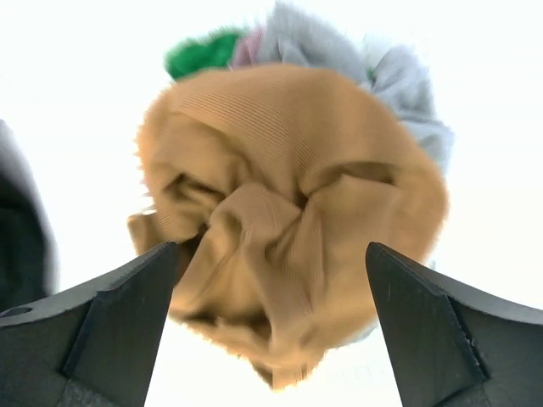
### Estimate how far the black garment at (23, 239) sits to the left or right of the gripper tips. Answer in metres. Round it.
left by 0.25

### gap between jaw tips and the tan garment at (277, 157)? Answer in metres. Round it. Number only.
0.06

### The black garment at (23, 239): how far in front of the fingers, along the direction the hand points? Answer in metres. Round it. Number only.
0.11

